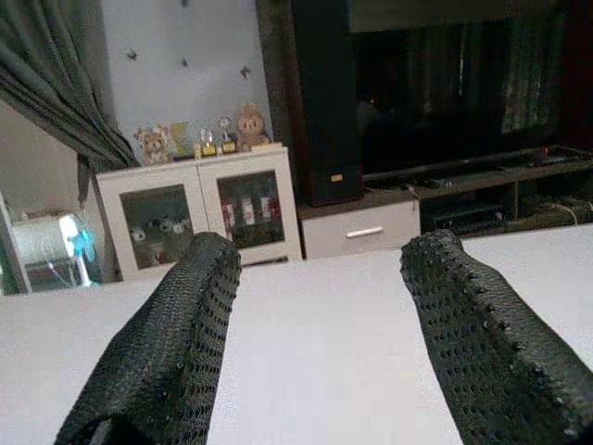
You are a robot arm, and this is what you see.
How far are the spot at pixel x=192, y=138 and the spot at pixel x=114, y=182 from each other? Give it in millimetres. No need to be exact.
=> about 321 mm
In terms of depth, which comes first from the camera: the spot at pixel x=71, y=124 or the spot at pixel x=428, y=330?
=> the spot at pixel x=428, y=330
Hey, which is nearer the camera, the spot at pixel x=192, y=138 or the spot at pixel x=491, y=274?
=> the spot at pixel x=491, y=274
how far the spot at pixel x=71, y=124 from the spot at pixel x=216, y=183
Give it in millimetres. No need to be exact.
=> about 541 mm
